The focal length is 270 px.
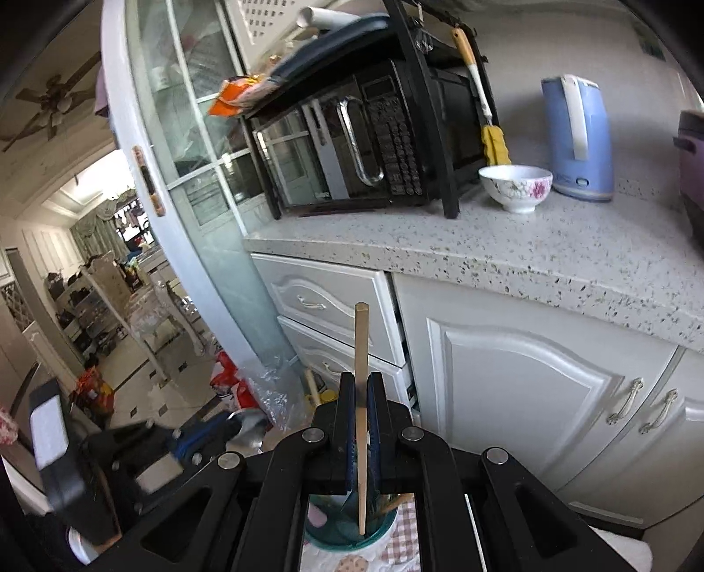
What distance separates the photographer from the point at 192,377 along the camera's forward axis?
1.531m

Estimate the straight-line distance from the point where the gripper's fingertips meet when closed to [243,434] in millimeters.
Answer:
133

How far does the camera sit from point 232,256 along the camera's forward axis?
721 mm

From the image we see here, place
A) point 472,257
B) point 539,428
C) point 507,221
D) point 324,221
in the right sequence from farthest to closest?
point 324,221
point 539,428
point 507,221
point 472,257

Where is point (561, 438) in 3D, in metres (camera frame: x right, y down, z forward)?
(0.371, 0.225, 0.342)

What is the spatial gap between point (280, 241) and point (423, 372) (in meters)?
0.401

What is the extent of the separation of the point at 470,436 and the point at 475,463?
581 mm

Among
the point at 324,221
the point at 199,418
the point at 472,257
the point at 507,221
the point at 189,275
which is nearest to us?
the point at 472,257

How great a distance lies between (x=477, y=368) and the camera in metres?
0.406

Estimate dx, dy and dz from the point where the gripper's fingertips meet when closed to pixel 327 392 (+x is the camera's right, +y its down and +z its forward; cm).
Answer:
(-7.6, 18.2, 59.1)

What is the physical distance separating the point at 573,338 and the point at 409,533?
1.065ft

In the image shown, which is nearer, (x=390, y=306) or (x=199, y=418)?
(x=390, y=306)

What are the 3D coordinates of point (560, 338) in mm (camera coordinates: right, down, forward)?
(254, 31, 263)

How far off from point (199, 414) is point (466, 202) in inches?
60.84

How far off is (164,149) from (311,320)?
2.043ft

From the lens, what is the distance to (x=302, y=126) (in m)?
0.446

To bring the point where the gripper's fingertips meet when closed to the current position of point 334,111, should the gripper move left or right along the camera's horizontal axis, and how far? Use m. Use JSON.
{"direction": "left", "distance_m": 0.036}

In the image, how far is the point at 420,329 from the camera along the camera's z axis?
1.479 ft

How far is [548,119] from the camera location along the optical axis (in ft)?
1.056

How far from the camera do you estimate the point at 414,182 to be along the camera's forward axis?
37.9 cm

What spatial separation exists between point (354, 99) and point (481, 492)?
18.95 inches

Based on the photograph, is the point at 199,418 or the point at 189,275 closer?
the point at 189,275

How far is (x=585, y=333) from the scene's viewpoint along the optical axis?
23.0 centimetres

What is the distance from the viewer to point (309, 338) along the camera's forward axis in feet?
2.387

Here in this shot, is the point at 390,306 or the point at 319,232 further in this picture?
the point at 319,232

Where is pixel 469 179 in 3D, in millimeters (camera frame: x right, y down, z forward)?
(201, -233, 403)

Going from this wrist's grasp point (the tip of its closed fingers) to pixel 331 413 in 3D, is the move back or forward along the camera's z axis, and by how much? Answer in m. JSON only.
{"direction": "back", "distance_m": 0.037}
